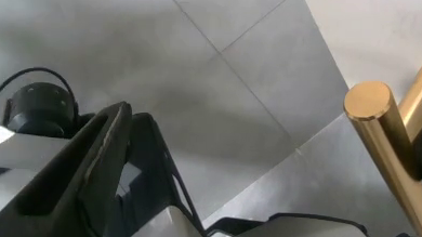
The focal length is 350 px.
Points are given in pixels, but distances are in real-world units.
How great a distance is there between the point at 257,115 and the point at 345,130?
25.2 cm

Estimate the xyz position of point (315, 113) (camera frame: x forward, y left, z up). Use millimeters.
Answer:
(837, -251, 12)

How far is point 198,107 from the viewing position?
740 millimetres

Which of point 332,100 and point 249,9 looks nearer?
point 249,9

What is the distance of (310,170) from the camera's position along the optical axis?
881 mm

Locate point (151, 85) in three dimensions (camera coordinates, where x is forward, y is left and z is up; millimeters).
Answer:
(674, 110, 60)

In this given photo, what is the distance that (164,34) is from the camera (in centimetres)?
60.5

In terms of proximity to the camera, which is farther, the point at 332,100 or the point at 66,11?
the point at 332,100

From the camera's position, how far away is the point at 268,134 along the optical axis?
847 mm

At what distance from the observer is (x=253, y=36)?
0.65 meters

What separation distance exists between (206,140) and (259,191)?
0.24 m

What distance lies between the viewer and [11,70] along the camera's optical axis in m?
0.59

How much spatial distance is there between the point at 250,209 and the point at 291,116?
28.3 cm

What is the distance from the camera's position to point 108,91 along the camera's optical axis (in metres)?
0.66

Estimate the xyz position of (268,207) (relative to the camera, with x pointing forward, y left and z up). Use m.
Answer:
(0.903, -0.149, -0.228)

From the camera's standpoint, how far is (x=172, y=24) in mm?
594

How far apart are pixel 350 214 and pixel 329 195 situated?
0.07 m

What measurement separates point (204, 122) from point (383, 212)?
1.393 ft

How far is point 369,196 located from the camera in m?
0.76

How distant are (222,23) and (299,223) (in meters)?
0.36

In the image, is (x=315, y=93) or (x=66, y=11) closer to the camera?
(x=66, y=11)
